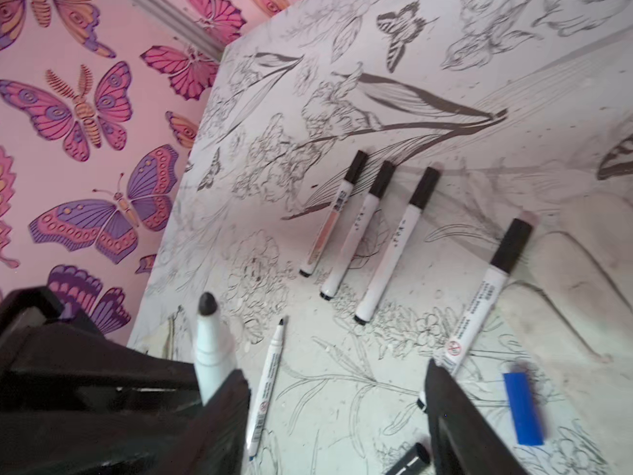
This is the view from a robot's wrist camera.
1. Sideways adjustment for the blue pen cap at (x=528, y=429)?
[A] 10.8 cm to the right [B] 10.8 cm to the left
[A]
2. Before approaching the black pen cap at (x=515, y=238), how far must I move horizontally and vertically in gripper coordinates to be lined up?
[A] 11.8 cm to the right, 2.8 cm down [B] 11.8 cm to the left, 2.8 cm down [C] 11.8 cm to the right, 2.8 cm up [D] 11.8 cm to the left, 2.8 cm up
[A]
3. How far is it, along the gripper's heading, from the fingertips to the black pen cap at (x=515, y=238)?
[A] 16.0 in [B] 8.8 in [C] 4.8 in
[C]
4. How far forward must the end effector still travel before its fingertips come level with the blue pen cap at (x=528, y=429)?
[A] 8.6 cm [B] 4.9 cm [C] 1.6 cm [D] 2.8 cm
[B]
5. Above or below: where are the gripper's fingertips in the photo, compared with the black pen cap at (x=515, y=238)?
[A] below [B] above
[A]
